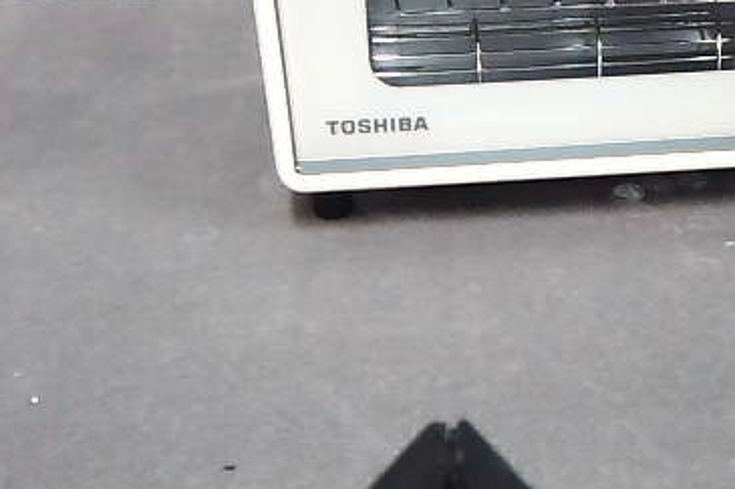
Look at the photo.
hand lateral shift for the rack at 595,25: right by 5.5 centimeters
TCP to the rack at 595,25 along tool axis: 25.6 centimeters
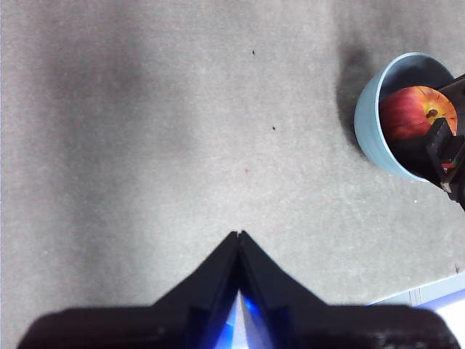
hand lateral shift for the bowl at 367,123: right by 11.2 centimeters
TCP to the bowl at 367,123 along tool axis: 18.1 centimeters
